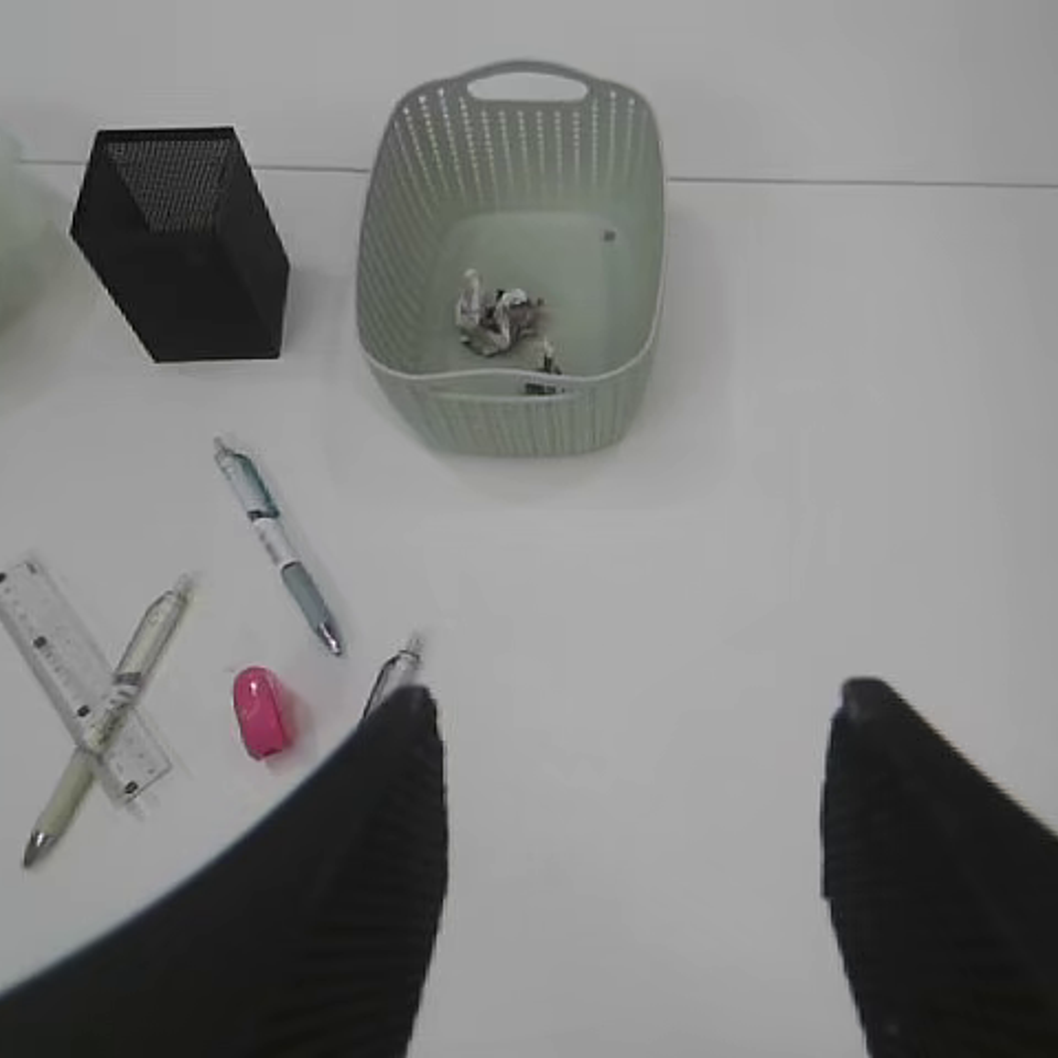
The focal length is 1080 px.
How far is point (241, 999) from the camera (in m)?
0.065
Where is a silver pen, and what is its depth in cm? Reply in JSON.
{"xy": [157, 627], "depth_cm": 54.4}
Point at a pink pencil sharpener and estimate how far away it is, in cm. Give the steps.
Location: (261, 695)
Edge pixels: (263, 668), (263, 757)
Apparent size = 757 - 668 = 89 px
Real size ≈ 4.0 cm
Distance from the camera = focal length · real size / apparent size = 1080 · 4.0 / 89 = 48.5 cm
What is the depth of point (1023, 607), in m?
0.555
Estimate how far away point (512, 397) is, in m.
0.526
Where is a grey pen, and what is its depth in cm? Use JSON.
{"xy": [241, 472], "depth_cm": 58.8}
